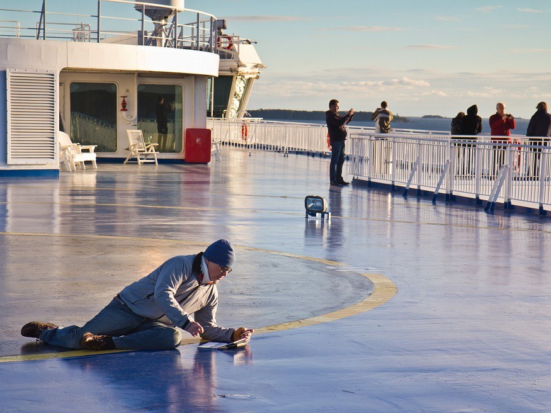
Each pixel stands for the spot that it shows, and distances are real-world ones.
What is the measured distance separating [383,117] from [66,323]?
1974 centimetres

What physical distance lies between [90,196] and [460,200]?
8226mm

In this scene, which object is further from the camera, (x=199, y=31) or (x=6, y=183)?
(x=199, y=31)

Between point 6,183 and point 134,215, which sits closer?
point 134,215

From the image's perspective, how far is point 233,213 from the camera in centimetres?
1490

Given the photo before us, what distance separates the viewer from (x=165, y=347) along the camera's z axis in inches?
233

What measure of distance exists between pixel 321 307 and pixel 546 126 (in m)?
16.6

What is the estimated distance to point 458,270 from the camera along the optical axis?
948 cm

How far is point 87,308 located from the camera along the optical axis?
7.19 m

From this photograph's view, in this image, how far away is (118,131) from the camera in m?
28.8

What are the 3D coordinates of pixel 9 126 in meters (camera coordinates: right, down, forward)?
(-7.34, -2.21, 22.61)

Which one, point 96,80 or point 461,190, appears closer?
point 461,190

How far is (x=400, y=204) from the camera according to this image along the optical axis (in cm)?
1759

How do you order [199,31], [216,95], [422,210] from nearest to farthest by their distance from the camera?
[422,210], [199,31], [216,95]

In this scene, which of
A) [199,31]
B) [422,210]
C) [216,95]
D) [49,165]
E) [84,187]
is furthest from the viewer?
[216,95]

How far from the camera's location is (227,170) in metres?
26.2

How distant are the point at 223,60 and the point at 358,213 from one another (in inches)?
1558

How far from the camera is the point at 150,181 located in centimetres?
2180

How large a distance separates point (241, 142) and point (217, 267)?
38.8 meters

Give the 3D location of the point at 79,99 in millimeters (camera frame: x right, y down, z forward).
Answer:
(-6779, -3705, 28277)

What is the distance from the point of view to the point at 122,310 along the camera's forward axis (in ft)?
19.6

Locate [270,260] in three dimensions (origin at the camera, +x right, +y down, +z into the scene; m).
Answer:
(-0.06, 0.66, 9.91)

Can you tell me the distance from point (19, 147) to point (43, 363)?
18405 millimetres
